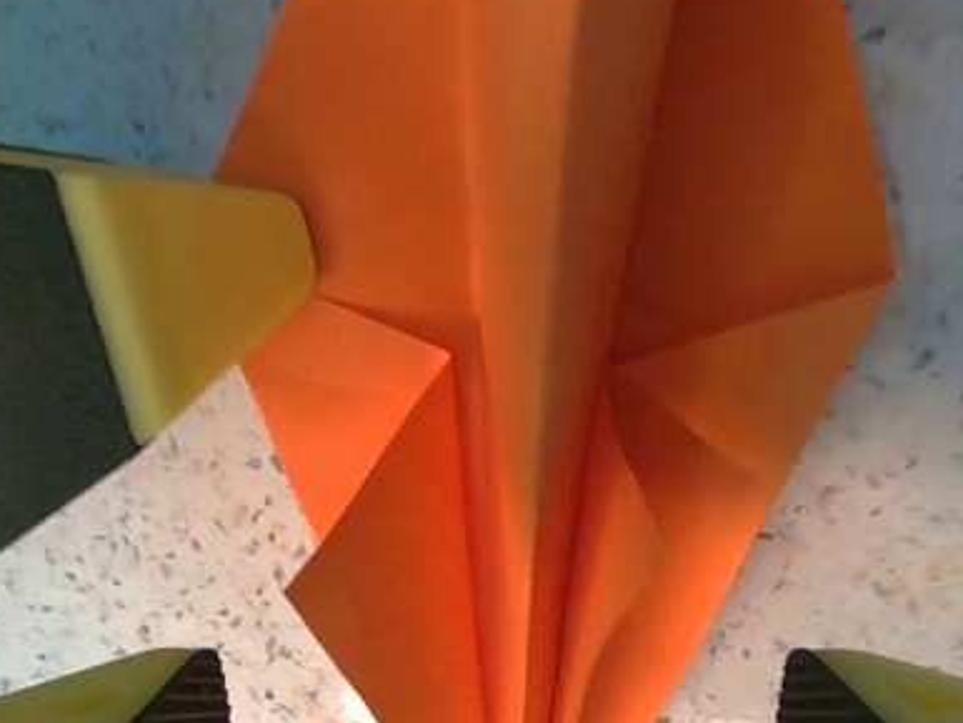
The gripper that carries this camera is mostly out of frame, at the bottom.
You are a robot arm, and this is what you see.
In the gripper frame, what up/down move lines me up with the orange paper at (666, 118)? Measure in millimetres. 38 up
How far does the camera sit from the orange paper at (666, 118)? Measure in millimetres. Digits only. 138
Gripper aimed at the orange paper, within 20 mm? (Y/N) N
